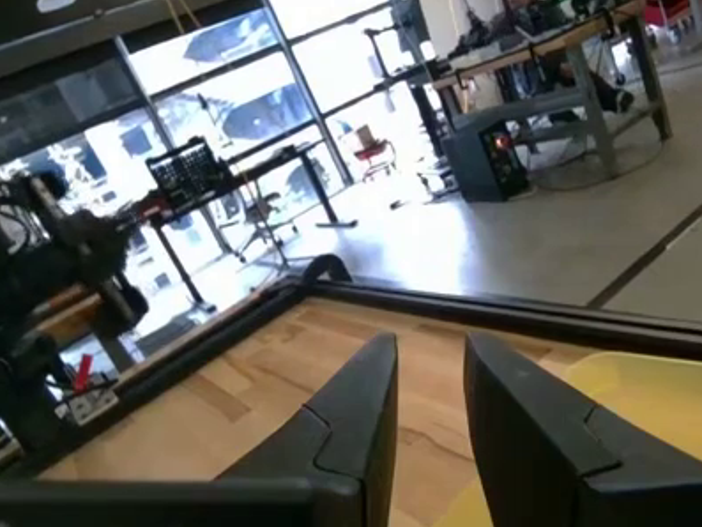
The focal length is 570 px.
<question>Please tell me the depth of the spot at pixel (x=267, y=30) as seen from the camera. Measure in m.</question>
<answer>5.050 meters.</answer>
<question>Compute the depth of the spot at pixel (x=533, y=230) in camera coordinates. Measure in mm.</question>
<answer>3046 millimeters.</answer>
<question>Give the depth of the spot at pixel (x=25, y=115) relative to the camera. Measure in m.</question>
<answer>4.573 meters.</answer>
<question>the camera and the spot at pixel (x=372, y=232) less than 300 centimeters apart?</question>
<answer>No.</answer>
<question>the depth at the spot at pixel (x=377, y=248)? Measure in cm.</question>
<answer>398.6 centimeters.</answer>
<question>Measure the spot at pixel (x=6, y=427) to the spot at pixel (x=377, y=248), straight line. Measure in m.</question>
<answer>3.381 meters.</answer>
